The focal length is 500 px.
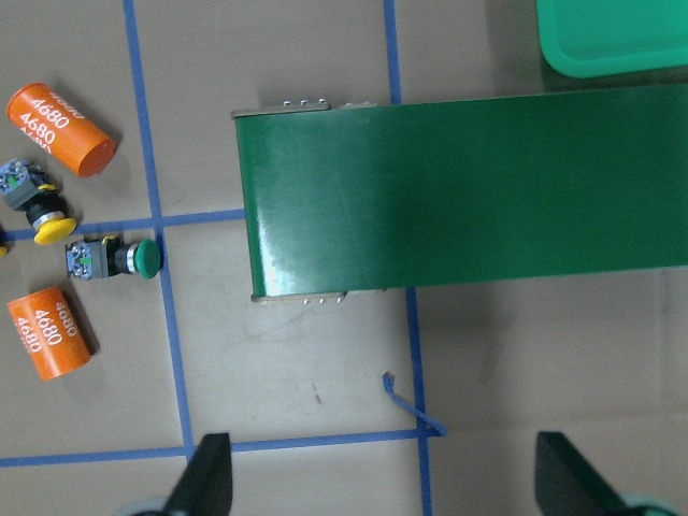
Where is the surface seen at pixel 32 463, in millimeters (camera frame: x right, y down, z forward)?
(-331, 216, 518)

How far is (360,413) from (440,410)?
0.264 feet

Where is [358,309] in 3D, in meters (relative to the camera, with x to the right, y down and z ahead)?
(0.010, 0.051, 0.491)

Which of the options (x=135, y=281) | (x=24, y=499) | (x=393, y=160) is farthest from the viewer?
(x=24, y=499)

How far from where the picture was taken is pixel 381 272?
413 millimetres

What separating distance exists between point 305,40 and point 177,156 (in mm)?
163

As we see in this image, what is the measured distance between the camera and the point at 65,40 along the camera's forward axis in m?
0.46

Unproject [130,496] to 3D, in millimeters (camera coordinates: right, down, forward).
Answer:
(-229, 251, 520)

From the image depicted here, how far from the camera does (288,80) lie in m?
0.47

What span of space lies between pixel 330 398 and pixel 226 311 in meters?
0.14

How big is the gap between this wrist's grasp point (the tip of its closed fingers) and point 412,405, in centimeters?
35.8

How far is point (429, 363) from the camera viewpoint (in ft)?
1.63

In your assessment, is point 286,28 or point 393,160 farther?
point 286,28

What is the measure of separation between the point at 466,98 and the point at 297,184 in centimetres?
18.4

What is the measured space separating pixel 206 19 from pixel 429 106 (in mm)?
229

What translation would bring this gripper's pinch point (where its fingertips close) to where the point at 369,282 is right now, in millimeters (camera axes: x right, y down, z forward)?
(5, -38, 254)

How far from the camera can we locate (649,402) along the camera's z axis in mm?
498

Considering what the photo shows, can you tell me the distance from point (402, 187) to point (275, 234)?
0.11 m

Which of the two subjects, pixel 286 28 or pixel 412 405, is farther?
pixel 412 405

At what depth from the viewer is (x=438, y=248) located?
40.9 cm

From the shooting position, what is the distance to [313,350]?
497mm

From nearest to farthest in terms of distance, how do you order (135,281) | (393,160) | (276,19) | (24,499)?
(393,160)
(276,19)
(135,281)
(24,499)

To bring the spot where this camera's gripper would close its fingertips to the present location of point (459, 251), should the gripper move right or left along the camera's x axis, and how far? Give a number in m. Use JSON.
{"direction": "right", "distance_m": 0.079}

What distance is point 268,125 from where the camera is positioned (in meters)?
0.40

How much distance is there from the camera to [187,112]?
47.0cm

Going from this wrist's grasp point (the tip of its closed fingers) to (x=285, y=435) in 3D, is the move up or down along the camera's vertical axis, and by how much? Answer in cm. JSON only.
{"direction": "down", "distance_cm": 12.4}

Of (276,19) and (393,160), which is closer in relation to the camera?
(393,160)
